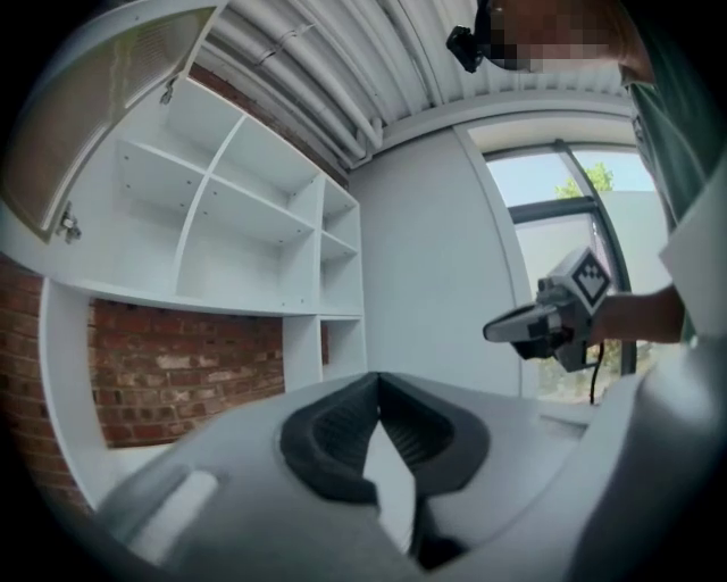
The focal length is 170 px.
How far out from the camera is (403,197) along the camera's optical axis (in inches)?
46.75

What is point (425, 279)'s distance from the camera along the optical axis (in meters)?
1.030

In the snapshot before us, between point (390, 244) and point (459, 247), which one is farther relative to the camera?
point (390, 244)

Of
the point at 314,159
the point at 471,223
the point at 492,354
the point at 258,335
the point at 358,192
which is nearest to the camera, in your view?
the point at 258,335

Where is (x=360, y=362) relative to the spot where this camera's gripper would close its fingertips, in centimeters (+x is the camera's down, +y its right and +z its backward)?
(30.1, -6.0, -67.7)

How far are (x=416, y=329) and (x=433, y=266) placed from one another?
1.305ft

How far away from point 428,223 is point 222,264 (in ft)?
3.717

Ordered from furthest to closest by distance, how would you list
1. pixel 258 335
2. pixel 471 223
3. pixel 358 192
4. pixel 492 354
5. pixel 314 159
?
pixel 358 192 → pixel 314 159 → pixel 471 223 → pixel 492 354 → pixel 258 335

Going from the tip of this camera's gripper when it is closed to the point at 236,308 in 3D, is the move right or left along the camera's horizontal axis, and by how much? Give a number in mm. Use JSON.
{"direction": "left", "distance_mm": 338}

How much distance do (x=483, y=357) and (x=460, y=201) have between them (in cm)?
96.5

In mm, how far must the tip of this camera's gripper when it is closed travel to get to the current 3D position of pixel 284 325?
690

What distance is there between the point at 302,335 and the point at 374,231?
3.105 feet

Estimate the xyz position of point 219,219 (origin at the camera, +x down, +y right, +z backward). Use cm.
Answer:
(-23.9, -52.7, -45.8)

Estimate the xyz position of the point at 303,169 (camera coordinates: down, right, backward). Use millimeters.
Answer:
(-542, -308, -661)

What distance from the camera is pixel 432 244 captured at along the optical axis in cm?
103.7

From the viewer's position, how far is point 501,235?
2.762ft

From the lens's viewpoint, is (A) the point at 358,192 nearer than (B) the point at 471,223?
No

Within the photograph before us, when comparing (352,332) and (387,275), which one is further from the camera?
(387,275)

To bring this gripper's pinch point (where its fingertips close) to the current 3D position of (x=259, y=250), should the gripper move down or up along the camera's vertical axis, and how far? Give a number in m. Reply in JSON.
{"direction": "up", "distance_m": 0.213}

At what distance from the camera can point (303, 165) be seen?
2.096ft

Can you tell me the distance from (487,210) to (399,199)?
62.8 centimetres

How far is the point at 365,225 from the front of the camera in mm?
1324

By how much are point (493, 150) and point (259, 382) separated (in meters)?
2.444

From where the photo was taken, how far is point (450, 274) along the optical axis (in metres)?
0.962

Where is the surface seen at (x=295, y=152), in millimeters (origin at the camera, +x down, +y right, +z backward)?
(-563, -314, -568)

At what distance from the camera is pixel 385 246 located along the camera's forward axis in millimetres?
1201

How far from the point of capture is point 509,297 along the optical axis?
31.09 inches
